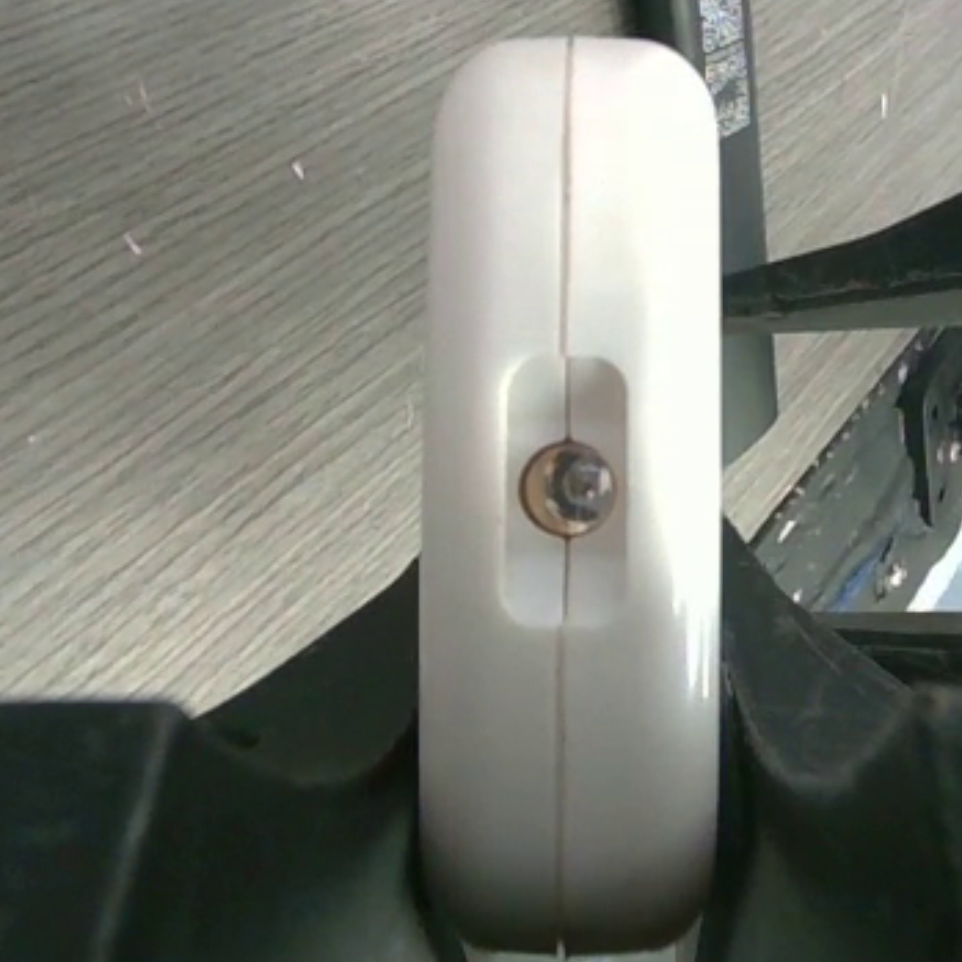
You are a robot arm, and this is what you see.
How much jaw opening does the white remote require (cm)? Approximately 2.0 cm.
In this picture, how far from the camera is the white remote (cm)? Approximately 7.7 cm.
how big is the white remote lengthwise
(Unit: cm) Approximately 6.0 cm.
